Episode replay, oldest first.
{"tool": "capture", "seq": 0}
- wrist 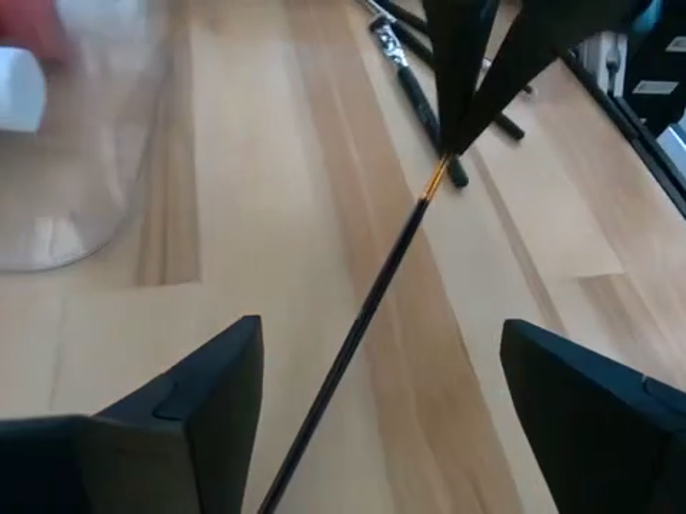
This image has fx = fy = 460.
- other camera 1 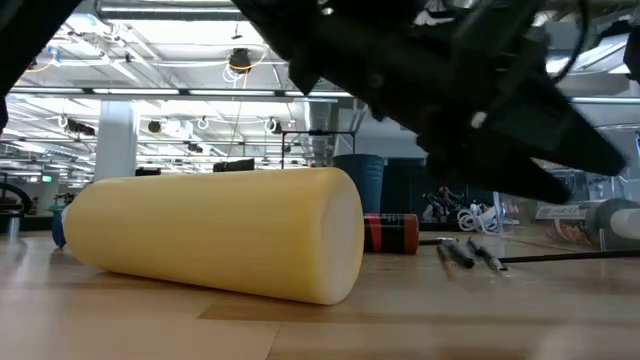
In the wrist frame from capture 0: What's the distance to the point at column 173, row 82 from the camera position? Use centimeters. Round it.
I'd say 22 cm.
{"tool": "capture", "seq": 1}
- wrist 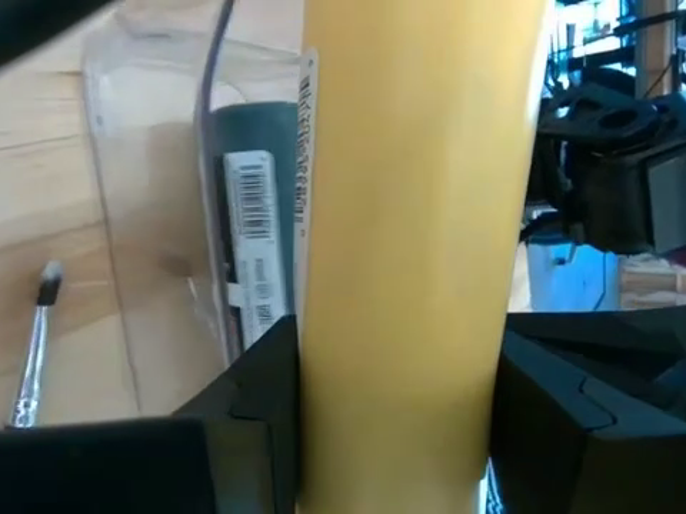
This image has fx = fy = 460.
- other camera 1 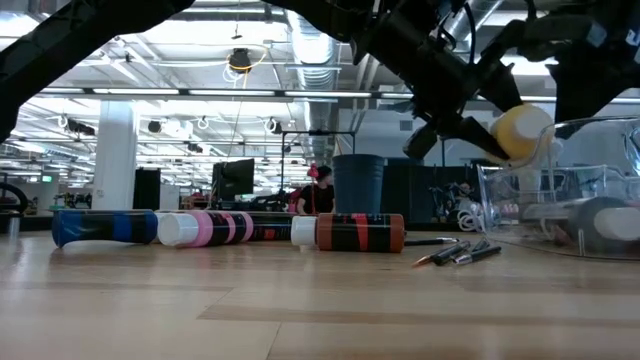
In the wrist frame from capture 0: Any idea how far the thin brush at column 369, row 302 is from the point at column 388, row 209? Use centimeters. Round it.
5 cm
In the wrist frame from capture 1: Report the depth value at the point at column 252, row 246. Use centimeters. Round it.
Around 16 cm.
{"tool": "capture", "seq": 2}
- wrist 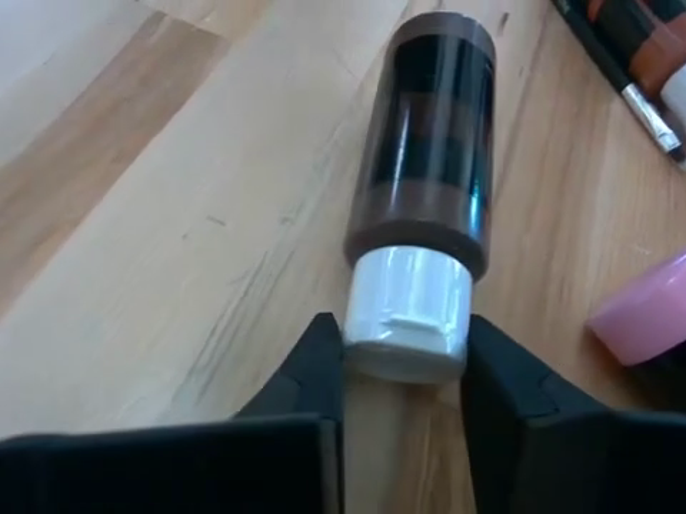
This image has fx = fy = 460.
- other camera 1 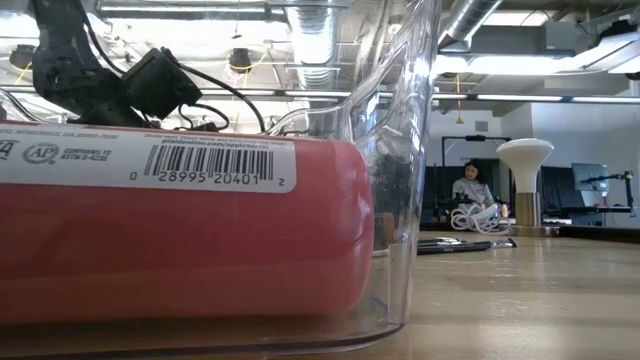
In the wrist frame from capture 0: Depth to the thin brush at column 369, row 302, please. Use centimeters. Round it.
17 cm.
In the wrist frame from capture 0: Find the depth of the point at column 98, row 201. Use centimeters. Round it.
That's 18 cm.
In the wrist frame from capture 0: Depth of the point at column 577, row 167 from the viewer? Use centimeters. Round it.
It's roughly 23 cm from the lens.
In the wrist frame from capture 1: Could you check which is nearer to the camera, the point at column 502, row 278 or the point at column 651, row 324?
The point at column 502, row 278 is nearer the lens.
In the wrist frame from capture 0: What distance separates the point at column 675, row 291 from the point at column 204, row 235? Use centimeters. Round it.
My estimate is 20 cm.
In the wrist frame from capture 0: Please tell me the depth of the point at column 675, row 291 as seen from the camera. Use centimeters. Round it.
Maybe 20 cm.
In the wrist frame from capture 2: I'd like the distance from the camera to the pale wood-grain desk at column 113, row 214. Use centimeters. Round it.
Roughly 11 cm from the viewpoint.
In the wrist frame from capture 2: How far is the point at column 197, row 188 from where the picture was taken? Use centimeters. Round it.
11 cm or so.
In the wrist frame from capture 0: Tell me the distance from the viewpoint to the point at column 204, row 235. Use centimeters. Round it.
Looks like 18 cm.
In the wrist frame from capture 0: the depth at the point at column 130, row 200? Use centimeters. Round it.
Somewhere near 18 cm.
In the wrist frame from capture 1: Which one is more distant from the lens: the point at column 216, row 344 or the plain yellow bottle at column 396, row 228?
Looks like the point at column 216, row 344.
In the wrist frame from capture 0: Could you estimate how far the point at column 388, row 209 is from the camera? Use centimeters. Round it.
Maybe 20 cm.
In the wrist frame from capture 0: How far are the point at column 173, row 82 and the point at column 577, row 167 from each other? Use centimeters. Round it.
Around 20 cm, point to point.
